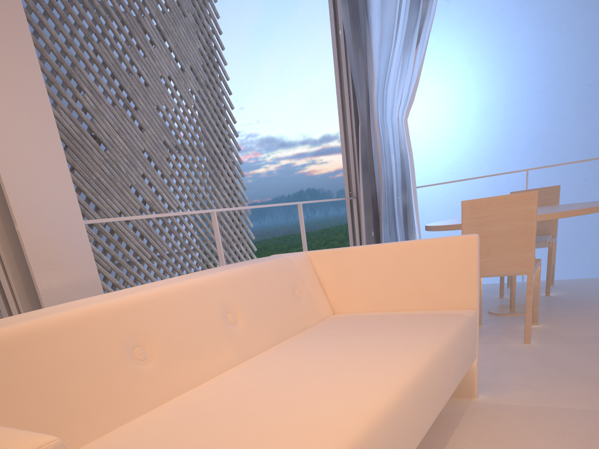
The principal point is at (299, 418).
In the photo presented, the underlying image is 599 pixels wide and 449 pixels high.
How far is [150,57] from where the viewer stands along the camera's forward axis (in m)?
3.39

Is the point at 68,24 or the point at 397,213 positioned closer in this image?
the point at 397,213

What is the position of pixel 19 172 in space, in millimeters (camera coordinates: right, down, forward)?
(-526, -461, 904)

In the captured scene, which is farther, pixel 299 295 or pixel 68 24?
pixel 68 24

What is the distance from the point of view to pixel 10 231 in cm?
97

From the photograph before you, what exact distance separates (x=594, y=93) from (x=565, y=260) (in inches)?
84.8

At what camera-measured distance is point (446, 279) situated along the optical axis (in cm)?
100

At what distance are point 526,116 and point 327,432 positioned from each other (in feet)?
27.5

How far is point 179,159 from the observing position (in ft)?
12.2

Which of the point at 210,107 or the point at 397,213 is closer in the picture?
the point at 397,213

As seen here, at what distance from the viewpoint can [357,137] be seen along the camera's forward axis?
2318 mm

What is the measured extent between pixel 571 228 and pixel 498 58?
8.59 feet

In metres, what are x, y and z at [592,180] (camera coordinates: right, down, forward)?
(4.16, -3.37, 6.85)

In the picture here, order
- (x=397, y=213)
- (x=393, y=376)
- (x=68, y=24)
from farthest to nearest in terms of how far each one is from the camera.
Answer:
(x=68, y=24), (x=397, y=213), (x=393, y=376)

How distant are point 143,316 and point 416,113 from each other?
8540mm

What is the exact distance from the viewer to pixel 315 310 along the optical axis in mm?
1087

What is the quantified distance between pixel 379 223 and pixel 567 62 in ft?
21.1

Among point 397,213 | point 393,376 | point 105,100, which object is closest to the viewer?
point 393,376

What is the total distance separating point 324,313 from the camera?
112 centimetres

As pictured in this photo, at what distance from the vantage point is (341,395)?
0.60 m

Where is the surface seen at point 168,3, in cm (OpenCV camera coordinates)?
(-96, -306, 355)

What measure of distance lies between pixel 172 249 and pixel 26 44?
2994 millimetres

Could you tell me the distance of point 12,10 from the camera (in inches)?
34.3
